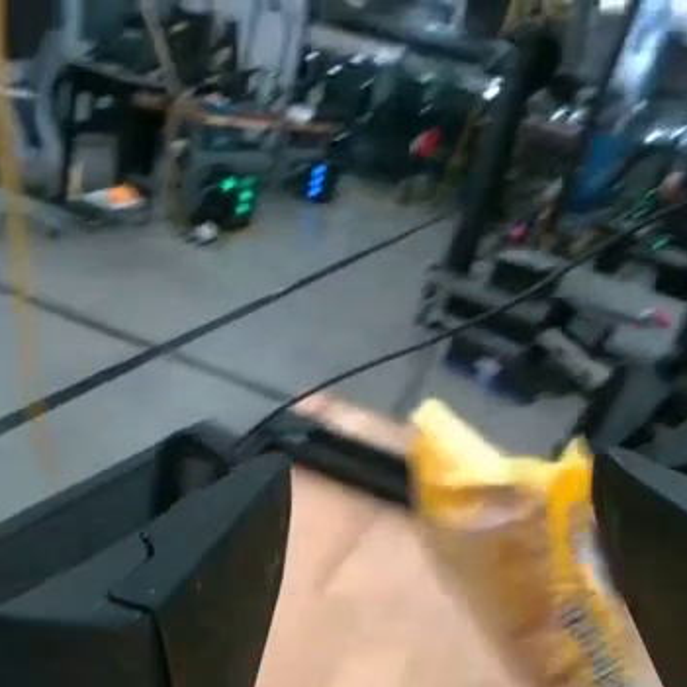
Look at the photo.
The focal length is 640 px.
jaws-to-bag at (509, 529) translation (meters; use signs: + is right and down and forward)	[+0.04, +0.09, +0.11]
